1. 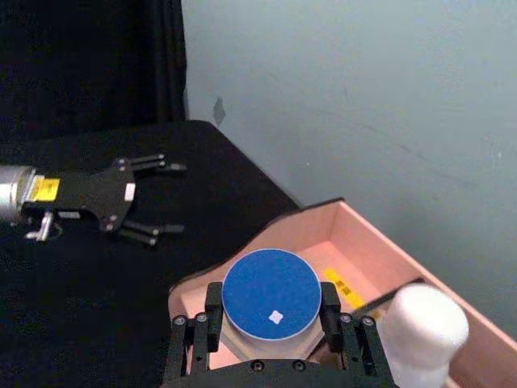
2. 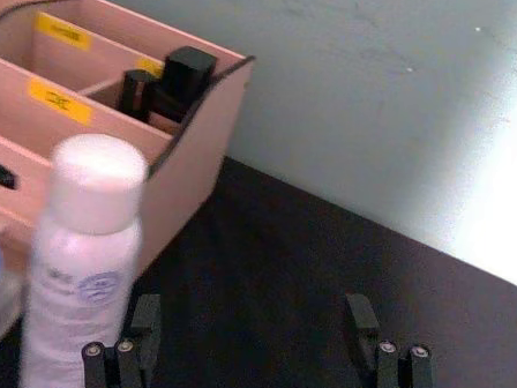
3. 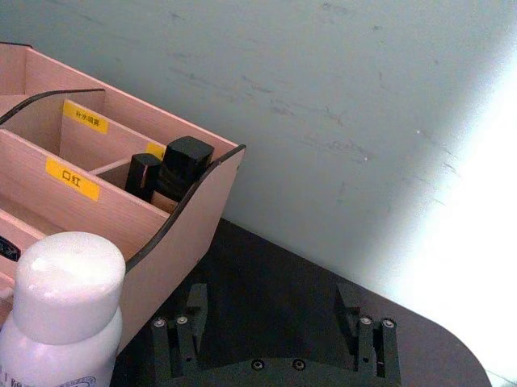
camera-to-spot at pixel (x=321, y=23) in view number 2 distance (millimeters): 423
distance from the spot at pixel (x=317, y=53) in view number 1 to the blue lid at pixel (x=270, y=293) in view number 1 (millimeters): 379
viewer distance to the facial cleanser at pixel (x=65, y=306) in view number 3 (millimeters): 106
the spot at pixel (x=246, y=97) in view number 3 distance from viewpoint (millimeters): 393
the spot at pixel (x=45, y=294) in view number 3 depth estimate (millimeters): 104
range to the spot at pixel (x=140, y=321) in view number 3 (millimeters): 250
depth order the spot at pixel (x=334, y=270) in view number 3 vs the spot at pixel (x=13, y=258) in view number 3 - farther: spot at pixel (x=334, y=270) in view number 3
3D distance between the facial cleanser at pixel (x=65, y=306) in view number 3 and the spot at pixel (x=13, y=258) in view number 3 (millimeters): 133
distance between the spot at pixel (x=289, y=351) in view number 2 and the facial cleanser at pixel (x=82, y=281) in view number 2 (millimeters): 178
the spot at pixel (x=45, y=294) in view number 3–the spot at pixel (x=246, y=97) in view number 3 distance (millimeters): 332
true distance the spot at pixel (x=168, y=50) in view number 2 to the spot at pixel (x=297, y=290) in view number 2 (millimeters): 222
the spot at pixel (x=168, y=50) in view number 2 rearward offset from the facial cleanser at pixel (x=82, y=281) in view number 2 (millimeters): 195
